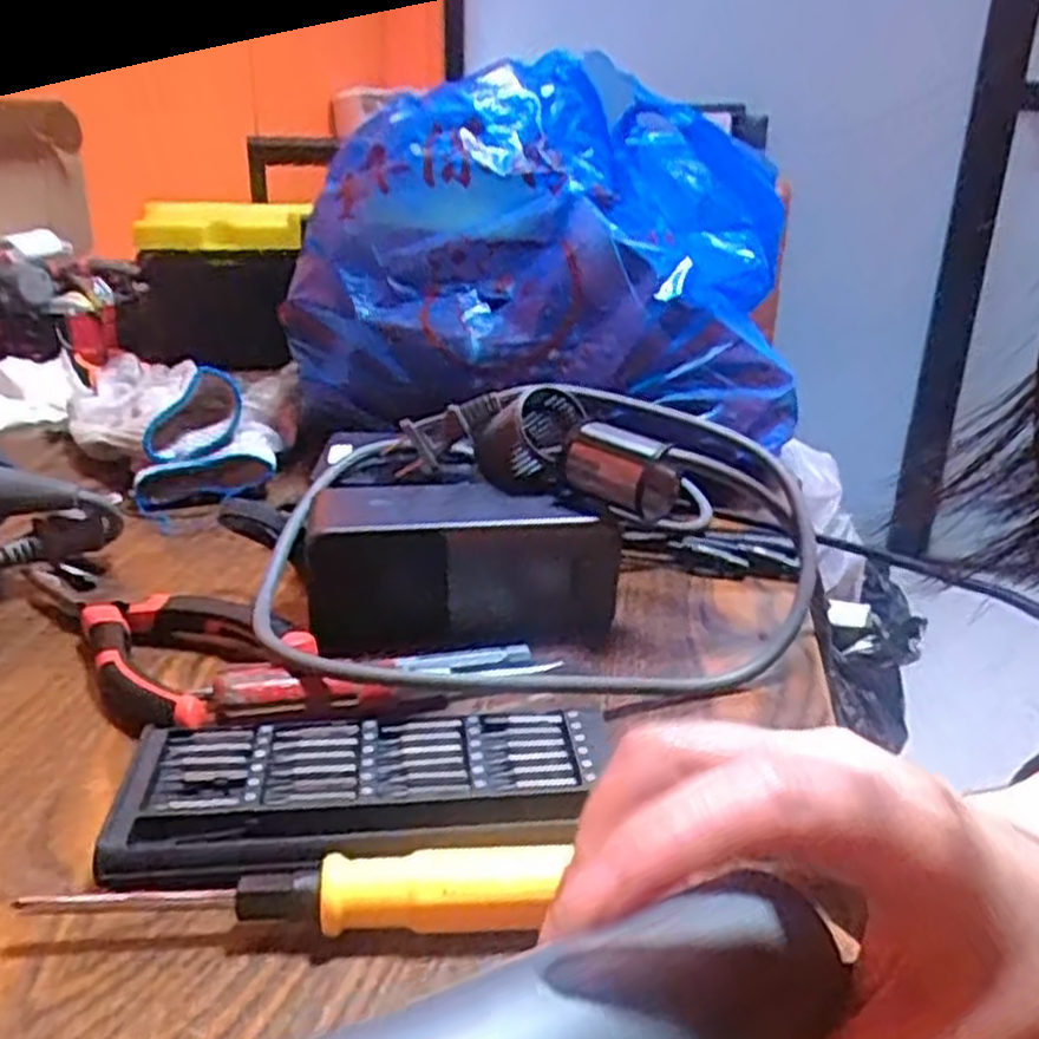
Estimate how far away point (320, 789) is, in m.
0.290
